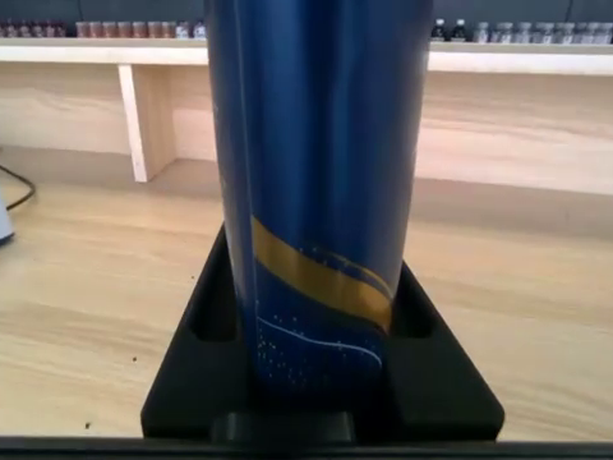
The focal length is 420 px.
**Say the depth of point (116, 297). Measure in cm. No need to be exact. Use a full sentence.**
In camera coordinates, point (116, 297) has a depth of 36 centimetres.

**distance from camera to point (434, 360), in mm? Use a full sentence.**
From the viewpoint of this photo, point (434, 360) is 75 millimetres away.

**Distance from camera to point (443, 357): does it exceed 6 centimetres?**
yes

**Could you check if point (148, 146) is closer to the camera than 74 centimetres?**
yes

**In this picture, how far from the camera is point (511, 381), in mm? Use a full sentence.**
The distance from the camera to point (511, 381) is 302 millimetres.

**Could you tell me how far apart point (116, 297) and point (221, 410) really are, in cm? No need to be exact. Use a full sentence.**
The real-world distance between point (116, 297) and point (221, 410) is approximately 34 centimetres.

